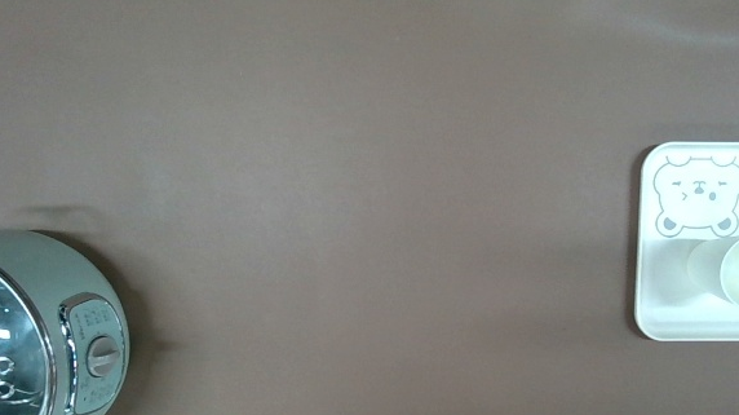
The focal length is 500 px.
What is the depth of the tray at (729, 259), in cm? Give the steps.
True size ≈ 22.0 cm
Opposite edges: (729, 144), (729, 339)
Size in pixels = 339 - 144 = 195 px
Depth = focal length * true size / size in pixels = 500 * 22.0 / 195 = 56.4 cm
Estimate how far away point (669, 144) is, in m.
0.541
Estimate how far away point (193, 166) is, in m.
0.560
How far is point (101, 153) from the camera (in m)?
0.560
